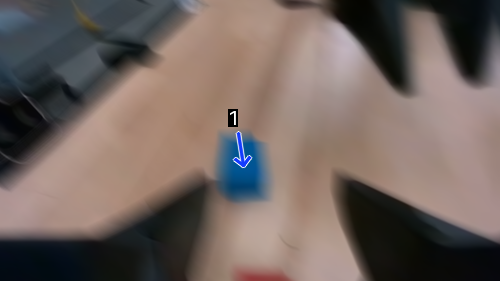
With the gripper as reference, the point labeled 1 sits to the left.
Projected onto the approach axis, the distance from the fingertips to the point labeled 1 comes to 6.9 centimetres.
